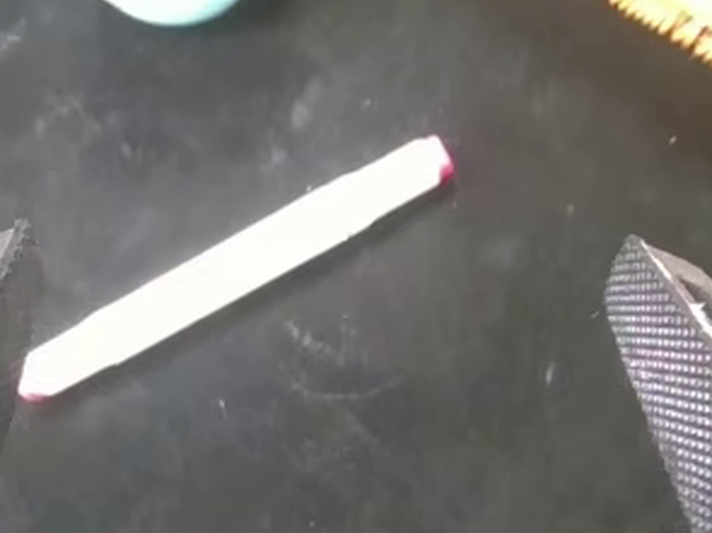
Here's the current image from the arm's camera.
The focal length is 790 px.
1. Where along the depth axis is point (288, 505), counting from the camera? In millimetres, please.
It's 235 millimetres away.
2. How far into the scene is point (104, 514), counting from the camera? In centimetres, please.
About 24.0 centimetres.
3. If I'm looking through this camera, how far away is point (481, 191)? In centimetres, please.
Estimated at 25.5 centimetres.
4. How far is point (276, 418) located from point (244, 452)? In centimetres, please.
Roughly 1.4 centimetres in a straight line.
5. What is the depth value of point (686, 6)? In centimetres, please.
Estimated at 24.5 centimetres.
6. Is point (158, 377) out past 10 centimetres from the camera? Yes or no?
Yes
